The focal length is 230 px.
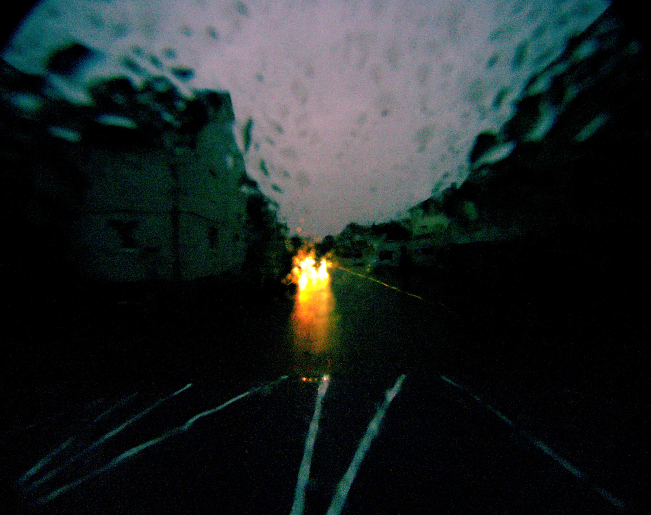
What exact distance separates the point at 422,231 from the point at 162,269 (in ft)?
124

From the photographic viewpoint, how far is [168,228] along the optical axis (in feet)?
29.5

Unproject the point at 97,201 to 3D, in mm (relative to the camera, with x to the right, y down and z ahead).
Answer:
(-8749, -2247, 8737)

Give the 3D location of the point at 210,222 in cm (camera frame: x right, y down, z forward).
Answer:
(-561, -179, 1104)

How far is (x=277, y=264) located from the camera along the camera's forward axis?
10512mm

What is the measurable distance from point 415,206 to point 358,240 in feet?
73.8

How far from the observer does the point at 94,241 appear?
28.8 feet

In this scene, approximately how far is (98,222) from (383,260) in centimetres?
1789

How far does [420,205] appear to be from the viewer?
1533 inches

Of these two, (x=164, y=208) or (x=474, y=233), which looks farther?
(x=474, y=233)

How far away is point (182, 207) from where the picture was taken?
895 cm

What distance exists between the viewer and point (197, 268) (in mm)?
9689

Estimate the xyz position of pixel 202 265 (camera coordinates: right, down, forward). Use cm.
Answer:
(-548, 23, 1009)

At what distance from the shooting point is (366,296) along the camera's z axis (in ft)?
32.1

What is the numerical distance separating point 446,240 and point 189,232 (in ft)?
62.1

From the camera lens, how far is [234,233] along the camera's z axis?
14.2 meters

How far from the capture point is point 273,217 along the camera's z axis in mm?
33140

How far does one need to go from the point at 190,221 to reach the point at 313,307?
20.1ft

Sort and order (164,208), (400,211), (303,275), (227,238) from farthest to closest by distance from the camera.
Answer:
(400,211) > (303,275) > (227,238) > (164,208)

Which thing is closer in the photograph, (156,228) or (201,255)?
(156,228)

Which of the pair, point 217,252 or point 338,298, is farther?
point 217,252

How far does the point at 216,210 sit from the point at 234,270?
4.24m

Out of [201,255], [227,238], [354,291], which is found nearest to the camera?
[201,255]
